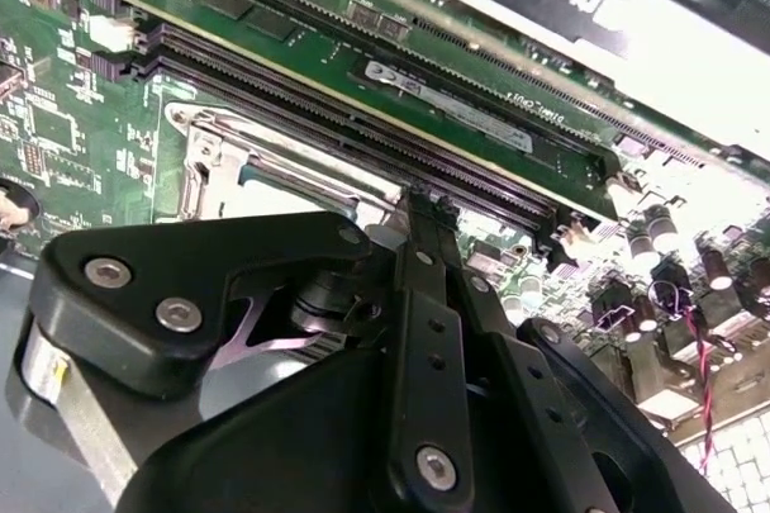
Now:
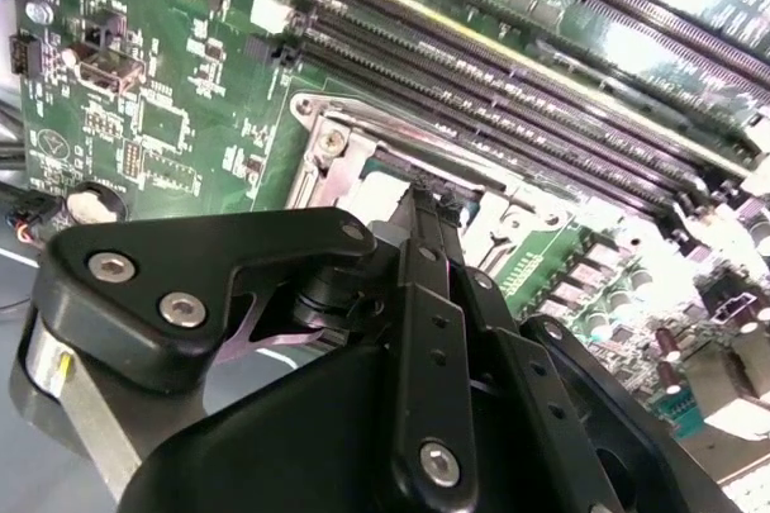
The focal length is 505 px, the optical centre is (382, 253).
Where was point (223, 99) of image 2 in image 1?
[103, 105]
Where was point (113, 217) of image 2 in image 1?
[24, 212]
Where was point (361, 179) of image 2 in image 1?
[240, 185]
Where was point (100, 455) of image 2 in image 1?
on the gripper
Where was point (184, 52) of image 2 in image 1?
[57, 60]
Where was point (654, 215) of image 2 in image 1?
[527, 228]
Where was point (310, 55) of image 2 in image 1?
[169, 68]
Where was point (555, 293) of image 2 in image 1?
hidden
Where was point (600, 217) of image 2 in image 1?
[481, 225]
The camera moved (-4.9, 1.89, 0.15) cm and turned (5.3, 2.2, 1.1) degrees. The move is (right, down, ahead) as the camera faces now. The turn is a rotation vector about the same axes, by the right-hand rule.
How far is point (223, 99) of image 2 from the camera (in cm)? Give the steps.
Same point in image 1: (103, 105)
Lens distortion: small
Corrected for the turn = (103, 105) rotated by (-5.3, -2.2, -1.1) degrees = (81, 157)
Parallax in x = 81 - 223 = -142 px
Pixels from centre = 81 - 382 = -301 px
Depth = (focal length * move right - pixels from centre * move ahead) / parallax = (505 * (-4.9) - (-301) * 0.15) / (-142) = (-2474.5 - (-45.15)) / (-142) = -2429.35 / (-142) = 17.1 cm
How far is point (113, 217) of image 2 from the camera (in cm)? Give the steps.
Same point in image 1: (24, 212)
Lens distortion: small
Corrected for the turn = (24, 212) rotated by (-5.3, -2.2, -1.1) degrees = (-5, 266)
Parallax in x = -5 - 113 = -118 px
Pixels from centre = -5 - 382 = -387 px
Depth = (focal length * move right - pixels from centre * move ahead) / parallax = (505 * (-4.9) - (-387) * 0.15) / (-118) = (-2474.5 - (-58.05)) / (-118) = -2416.45 / (-118) = 20.5 cm
